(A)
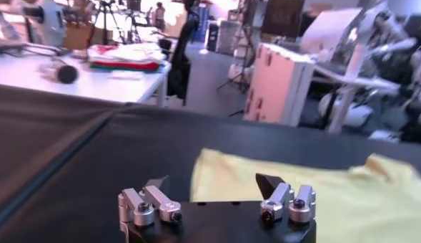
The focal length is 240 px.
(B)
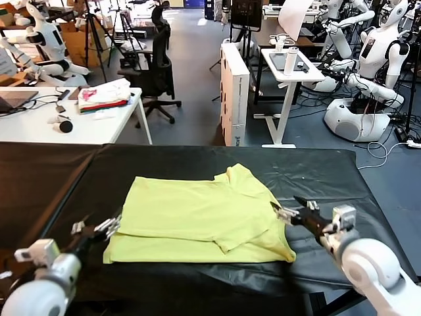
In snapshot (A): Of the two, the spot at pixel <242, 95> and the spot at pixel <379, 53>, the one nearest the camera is the spot at pixel <379, 53>.
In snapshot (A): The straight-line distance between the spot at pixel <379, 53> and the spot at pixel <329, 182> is 2.60 metres.
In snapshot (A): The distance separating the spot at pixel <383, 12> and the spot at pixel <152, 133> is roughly 2.88 metres.
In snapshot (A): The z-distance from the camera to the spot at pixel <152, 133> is 0.53 metres.
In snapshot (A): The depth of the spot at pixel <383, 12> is 2.41 metres.
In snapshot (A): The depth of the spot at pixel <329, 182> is 0.46 metres.
